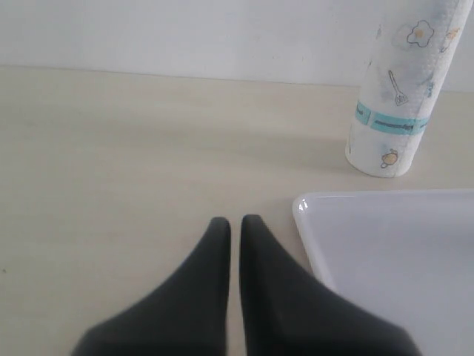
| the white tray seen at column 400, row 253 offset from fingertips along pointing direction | 182 mm |
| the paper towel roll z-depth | 390 mm |
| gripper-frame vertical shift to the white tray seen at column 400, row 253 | 123 mm down |
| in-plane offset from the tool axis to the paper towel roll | 173 mm to the right, 7 mm up |
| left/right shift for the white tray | 148 mm to the right |
